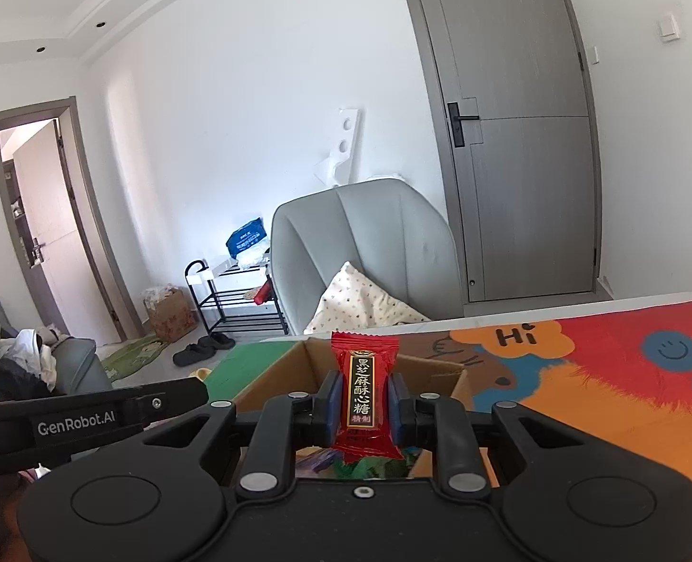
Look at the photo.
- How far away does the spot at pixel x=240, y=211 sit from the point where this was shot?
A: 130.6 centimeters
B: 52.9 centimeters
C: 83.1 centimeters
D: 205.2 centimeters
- D
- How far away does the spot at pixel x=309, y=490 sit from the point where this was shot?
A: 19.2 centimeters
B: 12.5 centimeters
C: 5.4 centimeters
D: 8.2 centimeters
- C
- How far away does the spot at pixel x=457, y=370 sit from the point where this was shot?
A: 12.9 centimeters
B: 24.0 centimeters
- B
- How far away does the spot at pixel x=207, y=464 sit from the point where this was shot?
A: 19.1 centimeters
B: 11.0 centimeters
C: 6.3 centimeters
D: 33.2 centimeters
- C
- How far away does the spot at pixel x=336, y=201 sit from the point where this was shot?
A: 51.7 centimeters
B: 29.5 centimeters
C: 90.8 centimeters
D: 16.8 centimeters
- C
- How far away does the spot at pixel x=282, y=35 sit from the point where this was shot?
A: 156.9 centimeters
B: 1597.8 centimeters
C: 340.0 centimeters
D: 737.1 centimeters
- A
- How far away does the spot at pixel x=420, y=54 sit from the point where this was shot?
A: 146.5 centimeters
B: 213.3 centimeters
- A
